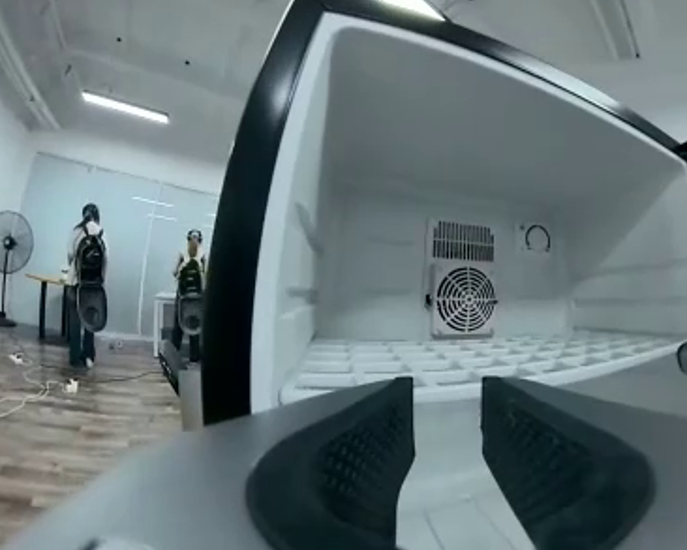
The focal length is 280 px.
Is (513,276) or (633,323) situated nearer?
(633,323)

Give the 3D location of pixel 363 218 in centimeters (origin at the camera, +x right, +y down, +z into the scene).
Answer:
(2.1, -6.3, 32.0)

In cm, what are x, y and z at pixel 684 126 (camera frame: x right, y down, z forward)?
(235.2, -107.7, 87.6)

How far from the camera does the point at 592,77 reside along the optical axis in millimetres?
1502

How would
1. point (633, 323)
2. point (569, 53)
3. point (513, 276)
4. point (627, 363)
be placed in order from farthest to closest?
point (569, 53), point (513, 276), point (633, 323), point (627, 363)

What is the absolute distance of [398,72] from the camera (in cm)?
15.2

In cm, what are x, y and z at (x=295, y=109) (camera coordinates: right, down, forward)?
(-2.6, -7.4, 12.3)

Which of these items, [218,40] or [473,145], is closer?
[473,145]

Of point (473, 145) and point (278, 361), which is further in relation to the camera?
point (473, 145)

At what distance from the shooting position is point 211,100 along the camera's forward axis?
330.5 centimetres

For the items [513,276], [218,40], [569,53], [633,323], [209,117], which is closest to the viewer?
[633,323]

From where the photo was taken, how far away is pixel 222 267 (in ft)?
0.387

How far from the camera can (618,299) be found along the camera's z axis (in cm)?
23.3

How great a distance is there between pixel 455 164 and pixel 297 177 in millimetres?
182

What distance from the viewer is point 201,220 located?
364.1cm

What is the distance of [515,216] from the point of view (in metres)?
0.325

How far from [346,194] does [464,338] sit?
21.8 cm

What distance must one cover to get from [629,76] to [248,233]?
2998 millimetres

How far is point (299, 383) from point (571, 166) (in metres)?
0.294

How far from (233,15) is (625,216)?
10.583 feet

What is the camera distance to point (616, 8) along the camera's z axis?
0.850 meters

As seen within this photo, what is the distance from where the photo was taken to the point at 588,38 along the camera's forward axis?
123.6 cm

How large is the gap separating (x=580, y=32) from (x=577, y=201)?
256.2 centimetres
